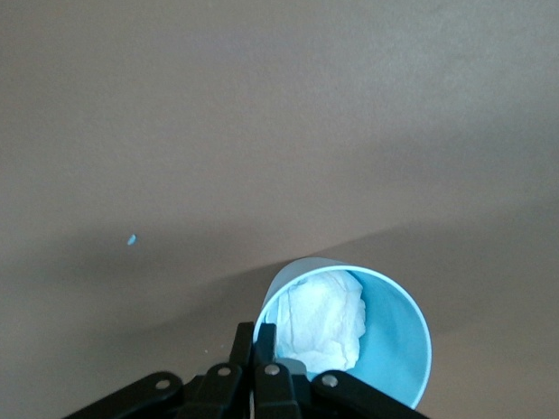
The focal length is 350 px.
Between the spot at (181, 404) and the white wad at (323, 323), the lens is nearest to the spot at (181, 404).
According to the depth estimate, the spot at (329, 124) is 21.0 centimeters from the camera.
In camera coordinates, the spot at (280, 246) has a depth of 22.2 centimeters.
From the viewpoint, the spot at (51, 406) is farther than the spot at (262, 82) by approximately 3.3 centimeters.
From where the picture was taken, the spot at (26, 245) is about 22.2 centimeters away.
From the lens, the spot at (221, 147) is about 21.2 centimeters away.
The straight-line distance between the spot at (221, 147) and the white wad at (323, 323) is 11.8 centimeters.
